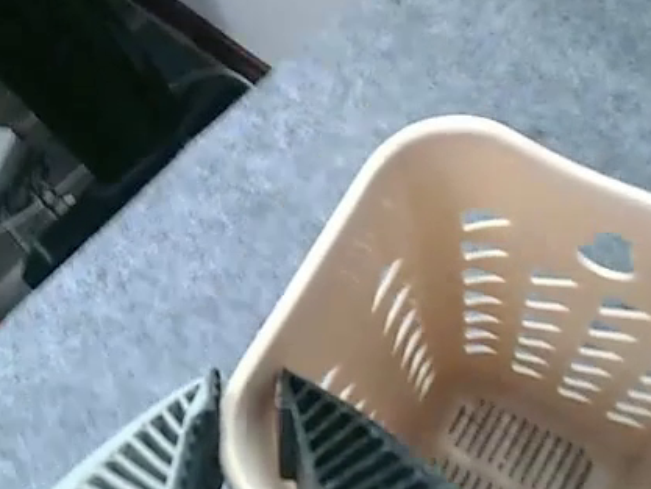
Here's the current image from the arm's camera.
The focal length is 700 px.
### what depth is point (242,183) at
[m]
About 0.280 m.

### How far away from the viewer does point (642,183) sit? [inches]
About 10.2 in.

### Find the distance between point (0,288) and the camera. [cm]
About 106.4 cm.

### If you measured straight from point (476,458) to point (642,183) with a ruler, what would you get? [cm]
About 11.6 cm.

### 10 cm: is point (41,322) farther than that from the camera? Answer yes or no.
Yes.

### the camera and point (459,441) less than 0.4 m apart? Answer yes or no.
Yes.

